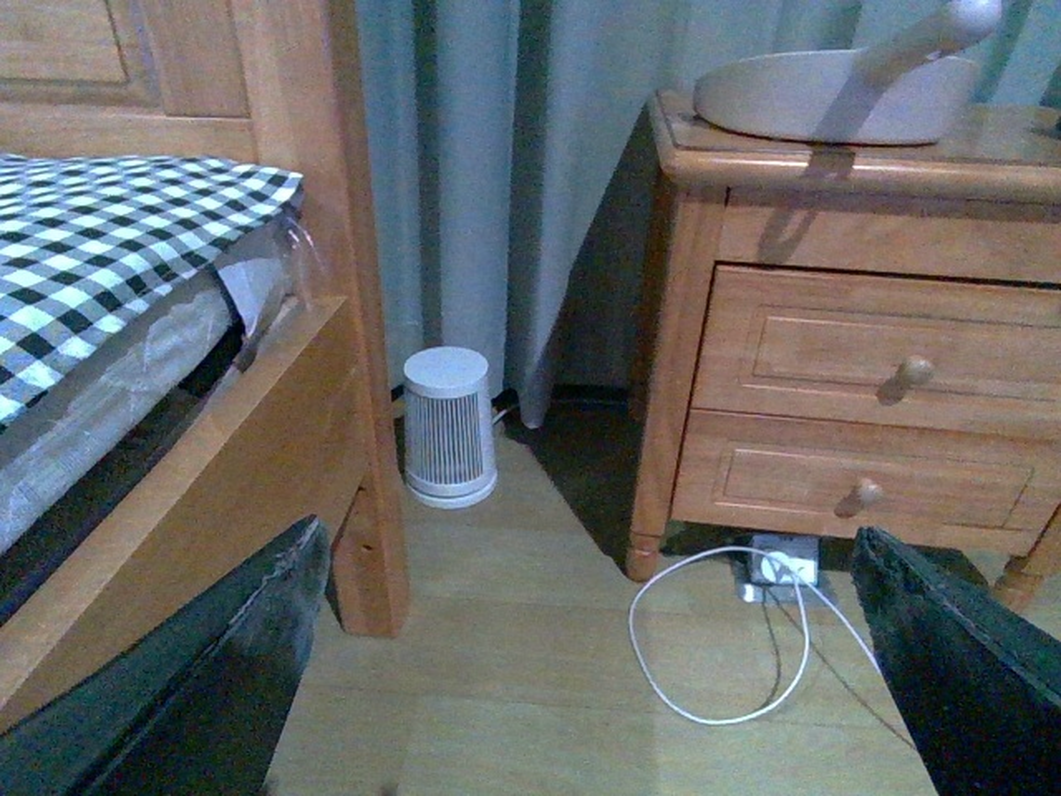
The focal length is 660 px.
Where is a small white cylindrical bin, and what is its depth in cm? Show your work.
Pixel: (450, 425)
Edge pixels: (448, 347), (451, 507)
Span in pixels = √((451 − 448)² + (507 − 347)²) = 160 px
Actual span ≈ 21.9 cm
Distance = focal length × actual span ÷ span in pixels = 660 × 21.9 ÷ 160 = 90.3 cm
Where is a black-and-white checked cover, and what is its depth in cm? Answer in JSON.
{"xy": [100, 249], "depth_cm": 29.2}
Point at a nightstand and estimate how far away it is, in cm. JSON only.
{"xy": [846, 332], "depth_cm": 57.4}
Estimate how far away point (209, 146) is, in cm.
44.7
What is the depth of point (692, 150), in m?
0.51
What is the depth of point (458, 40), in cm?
74.4
